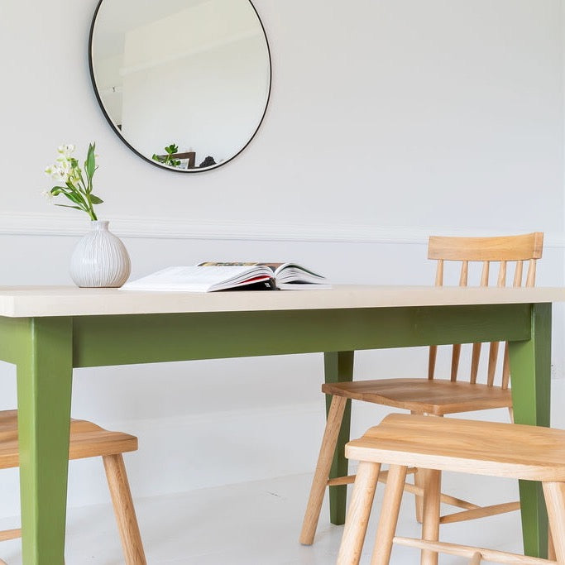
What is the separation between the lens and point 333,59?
297cm

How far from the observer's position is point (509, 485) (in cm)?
273

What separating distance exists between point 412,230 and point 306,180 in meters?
0.53

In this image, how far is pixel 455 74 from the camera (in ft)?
10.9

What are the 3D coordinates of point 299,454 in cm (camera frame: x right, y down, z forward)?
(6, 63, 286)

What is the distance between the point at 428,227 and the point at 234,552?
1.66 meters

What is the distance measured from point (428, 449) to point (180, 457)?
1.63m

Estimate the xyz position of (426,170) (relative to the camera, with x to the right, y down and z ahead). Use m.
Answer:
(0.59, -0.46, 3.23)

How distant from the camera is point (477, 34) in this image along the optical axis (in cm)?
338

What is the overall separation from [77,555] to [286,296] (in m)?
1.18

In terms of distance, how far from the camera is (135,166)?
2.56 meters

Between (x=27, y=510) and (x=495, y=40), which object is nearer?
(x=27, y=510)

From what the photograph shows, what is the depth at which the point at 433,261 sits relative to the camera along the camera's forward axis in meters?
3.23

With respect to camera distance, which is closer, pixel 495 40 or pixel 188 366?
pixel 188 366

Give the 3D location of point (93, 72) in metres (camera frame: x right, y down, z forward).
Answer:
(-0.59, -0.66, 2.45)

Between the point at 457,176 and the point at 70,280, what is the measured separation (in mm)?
1710

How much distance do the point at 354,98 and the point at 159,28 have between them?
0.82 meters

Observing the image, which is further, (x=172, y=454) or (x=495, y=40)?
(x=495, y=40)

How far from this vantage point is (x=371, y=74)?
3074 millimetres

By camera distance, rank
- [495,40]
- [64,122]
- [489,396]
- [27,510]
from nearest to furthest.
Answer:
1. [27,510]
2. [489,396]
3. [64,122]
4. [495,40]

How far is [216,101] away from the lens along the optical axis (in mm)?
2686

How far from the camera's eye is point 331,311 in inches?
54.9

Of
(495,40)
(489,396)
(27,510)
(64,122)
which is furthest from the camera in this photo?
(495,40)
